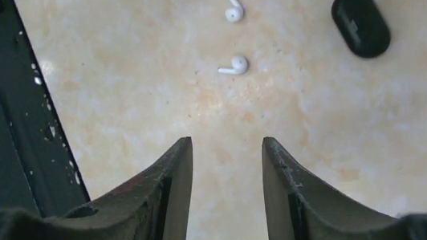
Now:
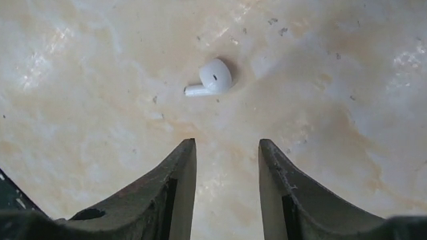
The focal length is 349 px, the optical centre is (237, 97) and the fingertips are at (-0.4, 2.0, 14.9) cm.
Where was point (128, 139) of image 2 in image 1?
[167, 94]
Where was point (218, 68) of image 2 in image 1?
[242, 59]
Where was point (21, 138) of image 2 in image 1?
[86, 80]
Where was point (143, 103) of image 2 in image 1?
[188, 73]
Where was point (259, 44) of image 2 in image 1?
[265, 54]
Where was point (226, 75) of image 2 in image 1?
[244, 64]
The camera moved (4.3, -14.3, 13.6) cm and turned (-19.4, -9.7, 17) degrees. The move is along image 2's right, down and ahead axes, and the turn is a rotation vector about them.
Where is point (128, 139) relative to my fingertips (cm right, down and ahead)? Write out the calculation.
Match in image 1: (167, 94)
Lens distortion: small
Corrected for the turn = (167, 94) rotated by (19.4, 9.7, -17) degrees = (209, -13)
Parallax in y = -13 - 139 = -152 px
Pixels from centre = -13 - 97 = -110 px
Depth = (focal length * move down - pixels from centre * move ahead) / parallax = (349 * (-14.3) - (-110) * 13.6) / (-152) = (-4990.7 - (-1496)) / (-152) = -3494.7 / (-152) = 23.0 cm
Right of the camera = (x - centre x) * depth / focal length = (128 - 237) * 23.0 / 349 = -7.2 cm
Down from the camera = (y - centre y) * depth / focal length = (139 - 97) * 23.0 / 349 = 2.8 cm
Offset = (right, down, depth) - fingertips = (-7.2, 2.8, 23.0) - (-0.4, 2.0, 14.9) = (-6.8, 0.8, 8.1) cm
Is that point where the fingertips would close? no
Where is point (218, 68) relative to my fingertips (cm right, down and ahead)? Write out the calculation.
Match in image 1: (242, 59)
Lens distortion: small
Corrected for the turn = (242, 59) rotated by (19.4, 9.7, -17) degrees = (273, -79)
Parallax in y = -79 - 68 = -147 px
Pixels from centre = -79 - 97 = -176 px
Depth = (focal length * move down - pixels from centre * move ahead) / parallax = (349 * (-14.3) - (-176) * 13.6) / (-147) = (-4990.7 - (-2393.6)) / (-147) = -2597.1 / (-147) = 17.7 cm
Right of the camera = (x - centre x) * depth / focal length = (218 - 237) * 17.7 / 349 = -1.0 cm
Down from the camera = (y - centre y) * depth / focal length = (68 - 97) * 17.7 / 349 = -1.5 cm
Offset = (right, down, depth) - fingertips = (-1.0, -1.5, 17.7) - (-0.4, 2.0, 14.9) = (-0.6, -3.5, 2.8) cm
Is that point where the fingertips would close? no
